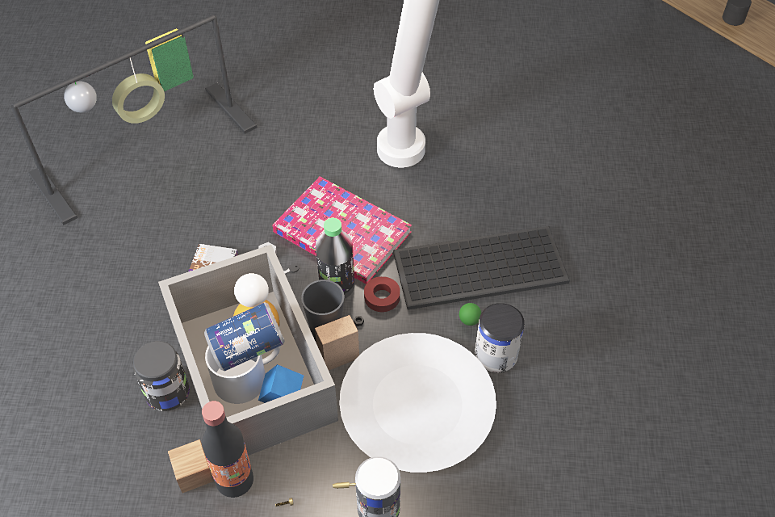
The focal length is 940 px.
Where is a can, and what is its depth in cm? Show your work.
Location: (378, 488)
Edge pixels: (356, 486), (400, 486)
Size in the image = 400 - 356 = 44 px
Real size: about 6.3 cm
Distance = focal length * real size / size in the image = 940 * 6.3 / 44 = 134.6 cm
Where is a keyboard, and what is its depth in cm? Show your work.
Location: (479, 267)
Edge pixels: (400, 280), (558, 254)
Size in the image = sqrt((558 - 400)^2 + (280 - 254)^2) = 160 px
Real size: about 29.8 cm
Distance = focal length * real size / size in the image = 940 * 29.8 / 160 = 175.1 cm
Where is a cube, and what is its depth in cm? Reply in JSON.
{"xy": [279, 384], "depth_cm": 152.1}
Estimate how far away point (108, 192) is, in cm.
185.4
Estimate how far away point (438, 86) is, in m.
2.04
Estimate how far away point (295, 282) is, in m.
1.72
